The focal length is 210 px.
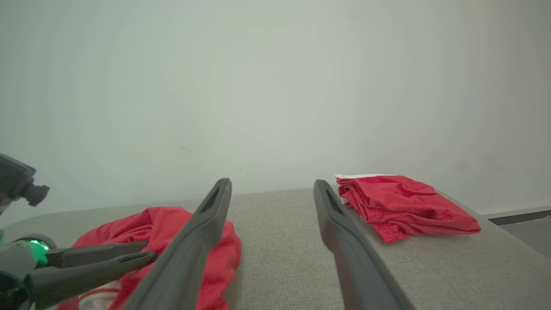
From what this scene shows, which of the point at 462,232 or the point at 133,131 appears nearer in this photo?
the point at 462,232

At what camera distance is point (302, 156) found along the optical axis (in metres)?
0.655

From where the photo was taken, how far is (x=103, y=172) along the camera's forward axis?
0.668 metres

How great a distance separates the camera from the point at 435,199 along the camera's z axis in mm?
308

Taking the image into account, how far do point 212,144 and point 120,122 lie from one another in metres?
0.279

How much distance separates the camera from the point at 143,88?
589 mm

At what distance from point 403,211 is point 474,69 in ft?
1.928

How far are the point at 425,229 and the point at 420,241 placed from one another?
0.064 feet

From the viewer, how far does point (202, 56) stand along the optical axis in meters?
0.565

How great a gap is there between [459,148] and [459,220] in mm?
530

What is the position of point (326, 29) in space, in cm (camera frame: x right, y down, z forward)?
(13.8, -33.4, 54.3)

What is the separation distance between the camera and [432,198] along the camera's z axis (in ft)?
1.025

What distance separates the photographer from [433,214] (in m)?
0.275

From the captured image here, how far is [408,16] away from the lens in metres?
0.531

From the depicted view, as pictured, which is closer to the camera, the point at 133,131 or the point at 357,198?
the point at 357,198

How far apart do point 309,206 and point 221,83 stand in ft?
1.356

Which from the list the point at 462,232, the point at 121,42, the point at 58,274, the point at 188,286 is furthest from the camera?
the point at 121,42

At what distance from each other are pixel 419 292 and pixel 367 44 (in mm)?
566

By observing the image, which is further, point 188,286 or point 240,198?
point 240,198

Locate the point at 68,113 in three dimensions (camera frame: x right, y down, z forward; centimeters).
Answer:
(-61.9, -13.0, 60.9)

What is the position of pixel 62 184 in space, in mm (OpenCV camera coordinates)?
(-713, 96, 684)

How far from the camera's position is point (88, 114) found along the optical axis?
611 mm

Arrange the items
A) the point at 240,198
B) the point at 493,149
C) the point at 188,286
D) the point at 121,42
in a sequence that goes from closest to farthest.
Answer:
the point at 188,286
the point at 240,198
the point at 121,42
the point at 493,149
